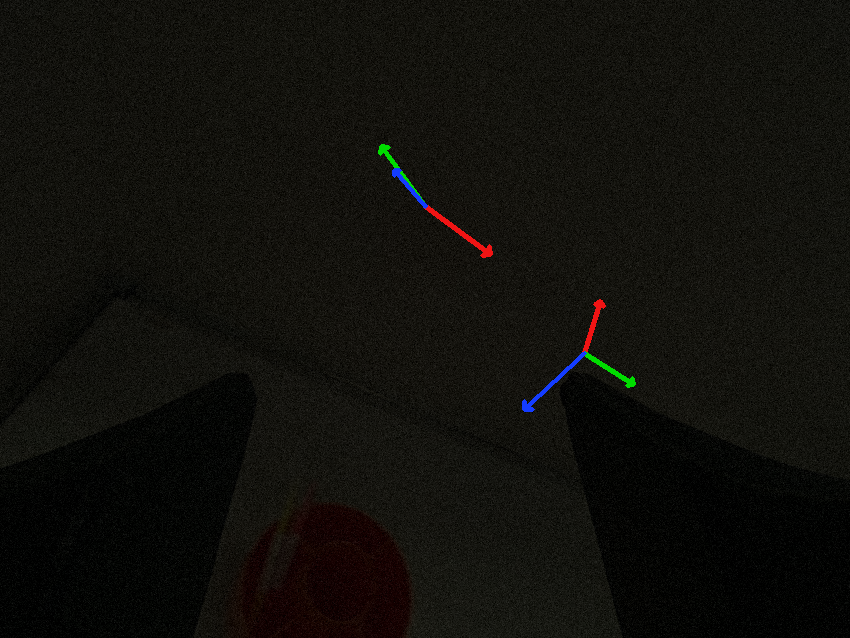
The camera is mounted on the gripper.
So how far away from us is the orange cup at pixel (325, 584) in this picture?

18.0 inches

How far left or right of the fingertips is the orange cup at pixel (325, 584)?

3.3 inches left

